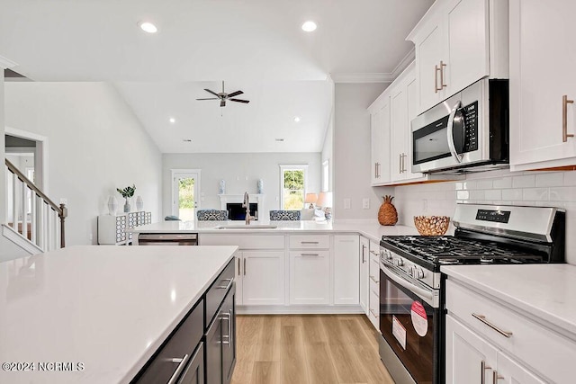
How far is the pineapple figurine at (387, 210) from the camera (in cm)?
330.1
